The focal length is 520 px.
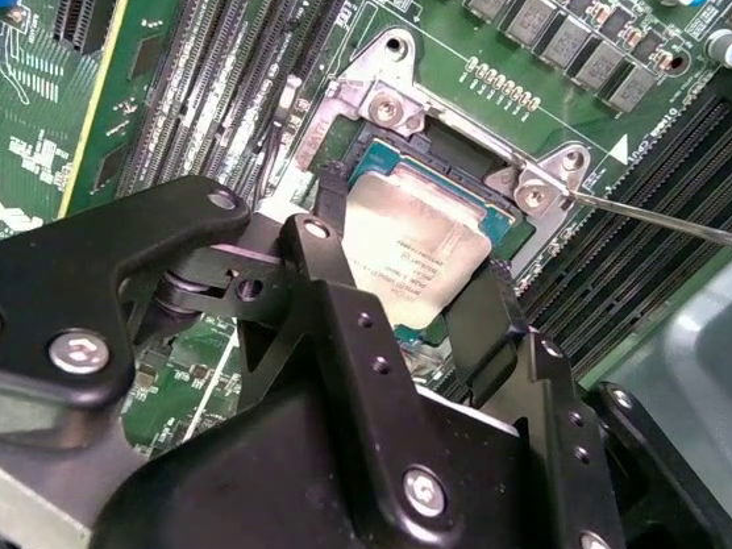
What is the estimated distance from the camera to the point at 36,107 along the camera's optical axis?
137 mm

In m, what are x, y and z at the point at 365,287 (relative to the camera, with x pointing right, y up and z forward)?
(0.000, -0.004, 0.151)

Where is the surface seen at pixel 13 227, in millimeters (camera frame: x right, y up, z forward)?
(-106, 14, 156)

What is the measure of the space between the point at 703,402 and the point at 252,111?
0.488 feet

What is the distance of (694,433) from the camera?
0.145 meters

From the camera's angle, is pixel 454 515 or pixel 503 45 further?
pixel 503 45

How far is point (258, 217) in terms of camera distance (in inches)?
4.53

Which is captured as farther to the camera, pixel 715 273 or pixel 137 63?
pixel 715 273

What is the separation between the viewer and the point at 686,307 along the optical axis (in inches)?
6.47

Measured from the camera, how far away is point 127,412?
0.648ft

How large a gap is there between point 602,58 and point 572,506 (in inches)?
3.94

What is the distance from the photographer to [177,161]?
0.462ft

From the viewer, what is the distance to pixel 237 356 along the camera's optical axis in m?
0.181

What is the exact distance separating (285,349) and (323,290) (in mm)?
14

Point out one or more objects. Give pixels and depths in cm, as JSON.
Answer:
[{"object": "thin lever", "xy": [685, 225], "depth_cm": 10.5}, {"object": "socket", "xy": [425, 163], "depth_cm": 13.9}]

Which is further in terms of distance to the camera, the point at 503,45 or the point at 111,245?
the point at 503,45

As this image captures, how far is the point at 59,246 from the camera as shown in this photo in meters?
0.074
